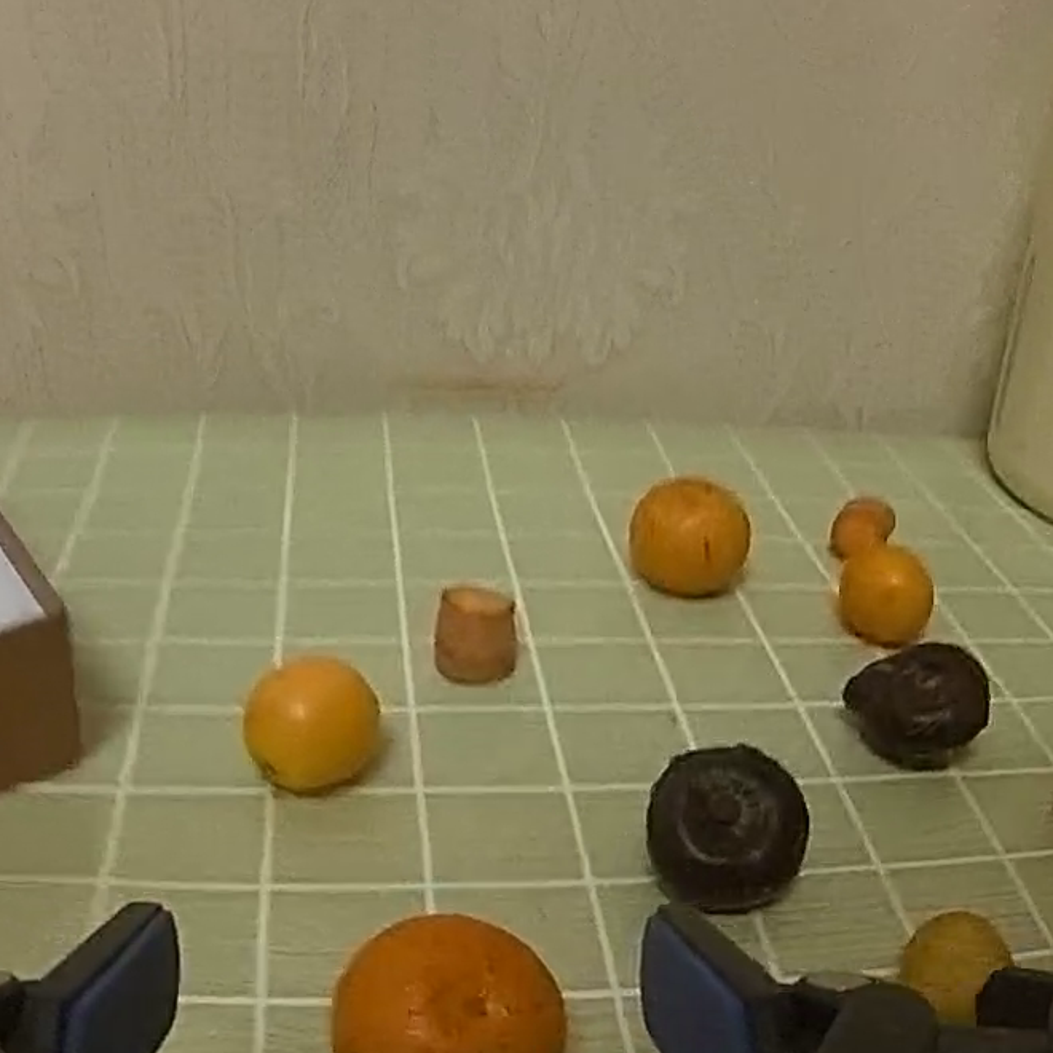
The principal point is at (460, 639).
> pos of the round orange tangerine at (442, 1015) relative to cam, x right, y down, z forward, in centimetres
[0.3, 6.4, 20.0]
